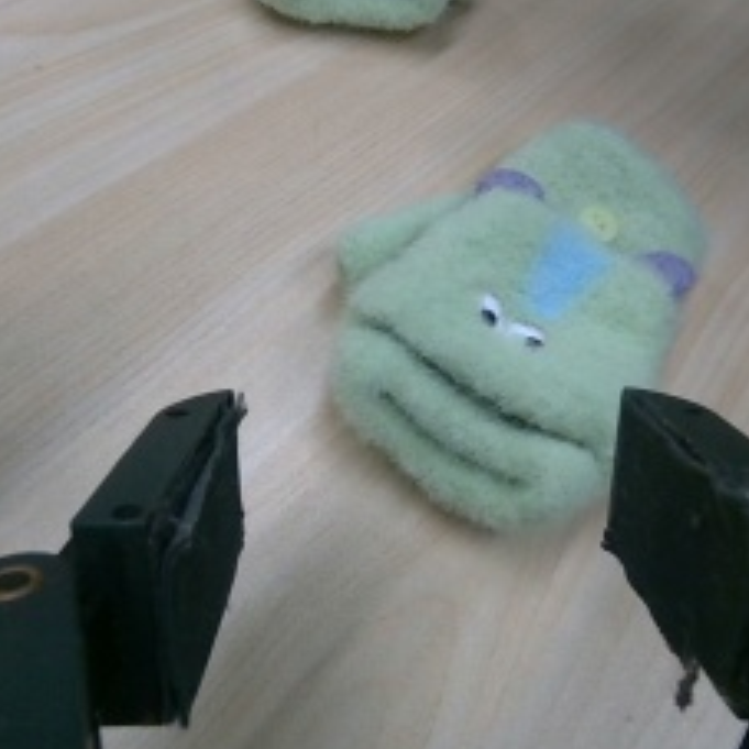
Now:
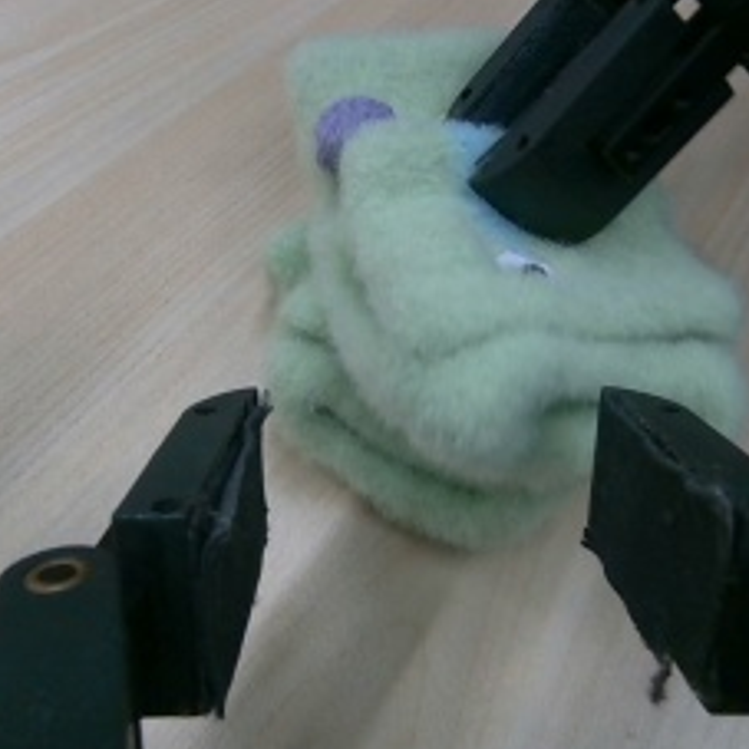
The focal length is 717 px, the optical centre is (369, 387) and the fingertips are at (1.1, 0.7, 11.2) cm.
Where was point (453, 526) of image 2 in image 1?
[493, 511]
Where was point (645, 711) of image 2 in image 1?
[644, 698]
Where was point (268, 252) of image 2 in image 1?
[340, 243]
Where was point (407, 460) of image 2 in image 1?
[455, 449]
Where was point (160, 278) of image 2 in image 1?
[232, 254]
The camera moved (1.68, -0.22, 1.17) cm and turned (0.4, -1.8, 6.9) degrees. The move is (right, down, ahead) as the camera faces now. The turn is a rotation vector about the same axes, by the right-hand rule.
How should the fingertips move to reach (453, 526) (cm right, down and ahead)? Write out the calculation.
Same point in image 1: (493, 511)
Lens distortion: small
With the camera's turn undone = (493, 511) rotated by (-0.4, 1.8, -6.9) degrees = (531, 500)
Disparity in x = 531 - 453 = 78 px
Pixels from centre = 531 - 369 = 162 px
Depth = (focal length * move right - pixels from centre * move ahead) / disparity = (717 * 1.68 - 162 * 1.17) / 78 = (1204.56 - 189.54) / 78 = 1015.02 / 78 = 13.0 cm
Right of the camera = (x - centre x) * depth / focal length = (453 - 369) * 13.0 / 717 = 1.5 cm
Down from the camera = (y - centre y) * depth / focal length = (526 - 387) * 13.0 / 717 = 2.5 cm
Offset = (right, down, depth) - fingertips = (1.5, 2.5, 13.0) - (1.1, 0.7, 11.2) = (0.4, 1.8, 1.8) cm
If I closed now, would that point be between the fingertips? no
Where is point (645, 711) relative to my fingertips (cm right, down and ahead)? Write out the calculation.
Same point in image 1: (644, 698)
Lens distortion: small
With the camera's turn undone = (644, 698) rotated by (-0.4, 1.8, -6.9) degrees = (707, 671)
Disparity in x = 707 - 645 = 62 px
Pixels from centre = 707 - 369 = 338 px
Depth = (focal length * move right - pixels from centre * move ahead) / disparity = (717 * 1.68 - 338 * 1.17) / 62 = (1204.56 - 395.46) / 62 = 809.1 / 62 = 13.1 cm
Right of the camera = (x - centre x) * depth / focal length = (645 - 369) * 13.1 / 717 = 5.0 cm
Down from the camera = (y - centre y) * depth / focal length = (711 - 387) * 13.1 / 717 = 5.9 cm
Offset = (right, down, depth) - fingertips = (5.0, 5.9, 13.1) - (1.1, 0.7, 11.2) = (3.9, 5.2, 1.9) cm
If I closed now, would that point be between the fingertips? no
